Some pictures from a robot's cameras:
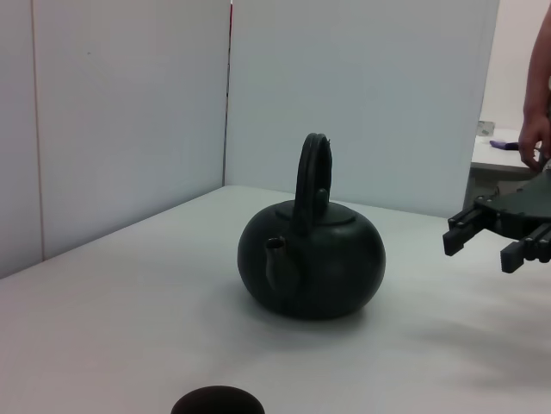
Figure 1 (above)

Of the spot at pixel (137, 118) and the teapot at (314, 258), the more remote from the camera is the spot at pixel (137, 118).
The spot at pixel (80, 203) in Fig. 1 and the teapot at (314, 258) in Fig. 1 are 0.321 metres apart.
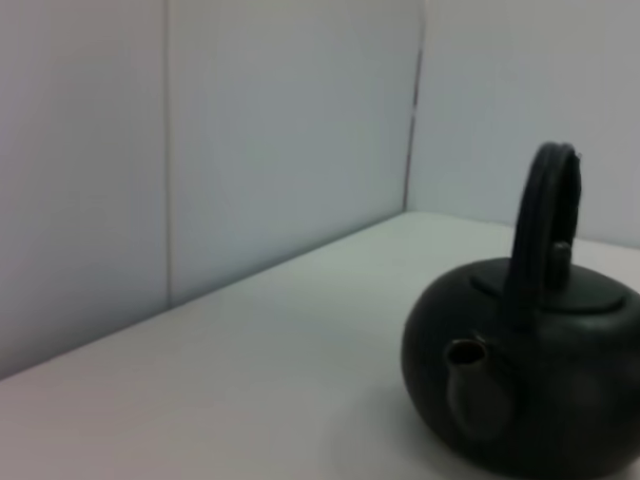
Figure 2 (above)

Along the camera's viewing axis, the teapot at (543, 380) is 0.281 metres out.
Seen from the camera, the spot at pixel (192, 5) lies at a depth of 0.464 metres.
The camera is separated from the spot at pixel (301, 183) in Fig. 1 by 0.428 metres.
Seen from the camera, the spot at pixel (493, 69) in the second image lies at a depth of 0.749 metres.
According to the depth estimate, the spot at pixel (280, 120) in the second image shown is 0.583 metres from the camera.
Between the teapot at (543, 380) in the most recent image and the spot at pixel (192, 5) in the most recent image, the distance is 0.349 metres.
